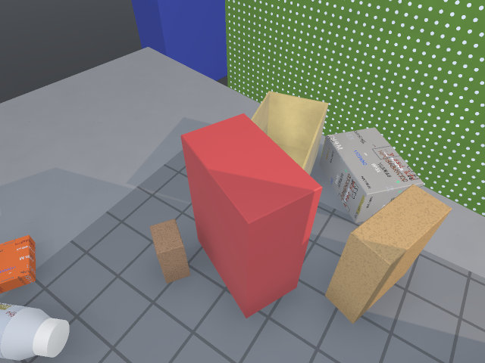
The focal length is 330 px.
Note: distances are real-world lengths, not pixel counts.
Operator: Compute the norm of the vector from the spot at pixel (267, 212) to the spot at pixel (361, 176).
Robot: 8.2 in
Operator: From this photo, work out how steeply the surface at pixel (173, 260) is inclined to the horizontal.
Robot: 90 deg
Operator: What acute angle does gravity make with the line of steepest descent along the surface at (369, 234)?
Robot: 90 deg
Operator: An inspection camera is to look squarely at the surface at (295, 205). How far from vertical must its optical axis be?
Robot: 89 deg
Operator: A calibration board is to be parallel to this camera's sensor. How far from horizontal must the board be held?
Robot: 44 deg
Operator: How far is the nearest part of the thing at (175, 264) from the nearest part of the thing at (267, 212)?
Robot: 0.8 in
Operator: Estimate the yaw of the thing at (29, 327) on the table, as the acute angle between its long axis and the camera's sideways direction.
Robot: 8 deg
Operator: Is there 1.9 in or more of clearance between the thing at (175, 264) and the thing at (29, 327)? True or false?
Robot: true
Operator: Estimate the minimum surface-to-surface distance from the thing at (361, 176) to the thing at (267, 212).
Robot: 4.4 in
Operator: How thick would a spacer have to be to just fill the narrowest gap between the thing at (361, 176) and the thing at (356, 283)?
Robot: 1.6 in
